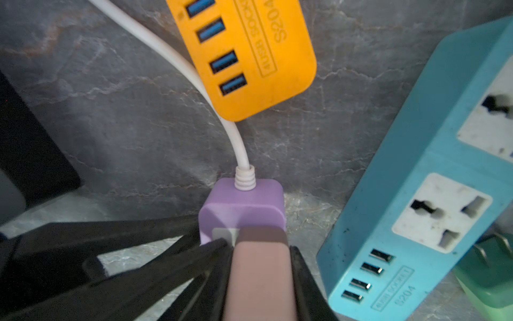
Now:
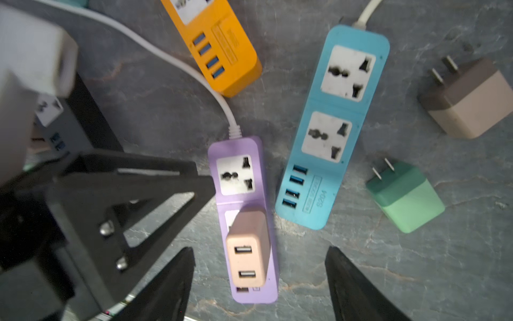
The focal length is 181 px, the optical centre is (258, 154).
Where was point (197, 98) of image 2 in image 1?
[203, 106]
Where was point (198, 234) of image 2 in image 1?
hidden
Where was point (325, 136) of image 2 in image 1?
[439, 214]
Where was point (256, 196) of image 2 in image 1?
hidden
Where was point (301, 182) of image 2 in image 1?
[378, 271]
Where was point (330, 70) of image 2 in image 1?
[481, 100]
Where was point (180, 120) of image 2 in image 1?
[174, 140]
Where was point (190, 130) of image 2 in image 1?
[190, 157]
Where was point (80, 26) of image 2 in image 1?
out of view
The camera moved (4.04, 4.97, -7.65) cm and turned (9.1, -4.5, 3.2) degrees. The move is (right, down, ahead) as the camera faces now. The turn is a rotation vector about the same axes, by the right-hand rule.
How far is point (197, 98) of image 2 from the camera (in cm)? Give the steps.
Same point in image 1: (203, 106)
Lens distortion: small
With the camera's turn undone = (203, 106) rotated by (-9.1, 4.5, -3.2) degrees = (218, 139)
Disparity in y = 139 − 98 = 41 px
Pixels from centre = 139 − 154 = -15 px
Depth = (focal length × move down − pixels from centre × move ahead) / disparity = (181 × 4.97 − (-15) × (-7.65)) / 41 = (899.57 − 114.75) / 41 = 784.82 / 41 = 19.1 cm
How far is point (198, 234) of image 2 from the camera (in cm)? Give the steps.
Same point in image 1: hidden, so can't triangulate
Estimated depth ≈ 21.9 cm
